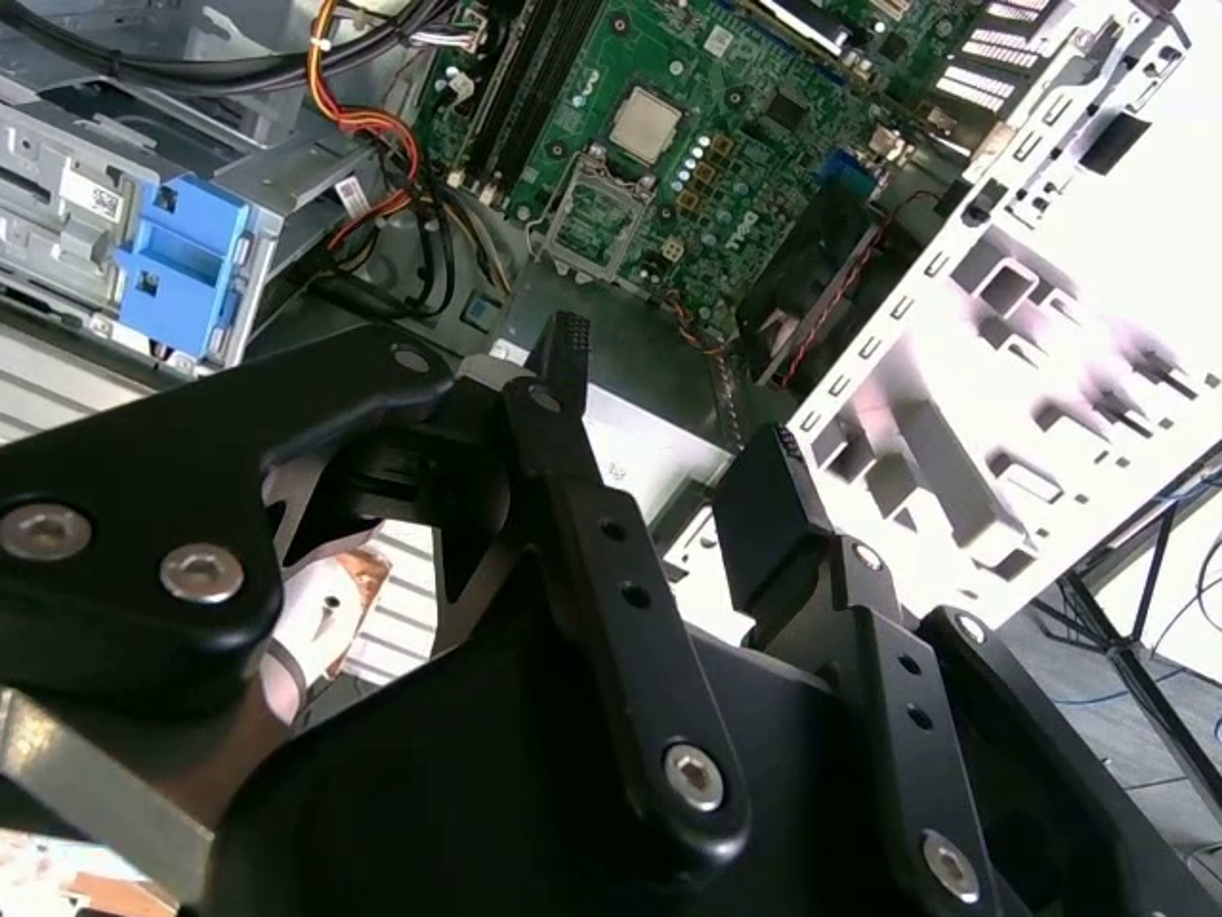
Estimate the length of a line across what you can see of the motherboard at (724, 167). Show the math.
Real span ≈ 25.6 cm
Edges: (445, 167), (894, 167)
Span in the image = 894 − 445 = 449 px
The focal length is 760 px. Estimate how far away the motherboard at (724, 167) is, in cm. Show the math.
Depth = focal length × real span ÷ span in the image = 760 × 25.6 ÷ 449 = 43.3 cm
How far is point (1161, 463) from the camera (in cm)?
57.0
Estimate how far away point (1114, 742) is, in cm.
208.0
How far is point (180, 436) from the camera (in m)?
0.075
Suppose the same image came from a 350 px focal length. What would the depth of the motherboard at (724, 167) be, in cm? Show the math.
Depth = focal length × real span ÷ span in the image = 350 × 25.6 ÷ 449 = 20.0 cm
